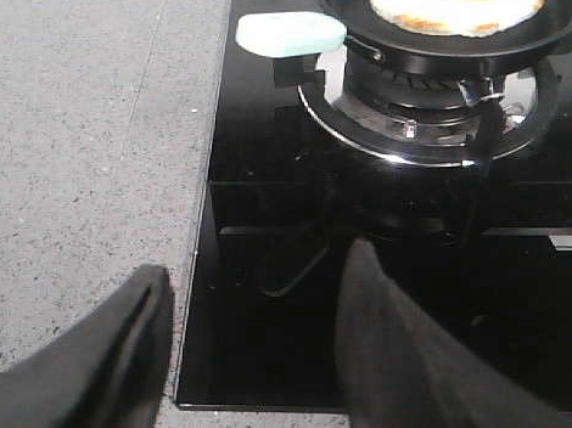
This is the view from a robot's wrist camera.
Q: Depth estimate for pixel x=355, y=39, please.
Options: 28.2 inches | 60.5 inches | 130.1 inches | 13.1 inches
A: 13.1 inches
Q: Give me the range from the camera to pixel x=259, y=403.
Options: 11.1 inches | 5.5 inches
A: 11.1 inches
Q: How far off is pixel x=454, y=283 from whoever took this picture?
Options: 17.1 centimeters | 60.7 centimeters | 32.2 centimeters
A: 32.2 centimeters
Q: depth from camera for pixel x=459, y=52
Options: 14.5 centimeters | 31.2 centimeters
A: 31.2 centimeters
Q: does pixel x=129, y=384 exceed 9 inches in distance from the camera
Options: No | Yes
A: No
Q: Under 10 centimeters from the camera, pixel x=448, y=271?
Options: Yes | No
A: No
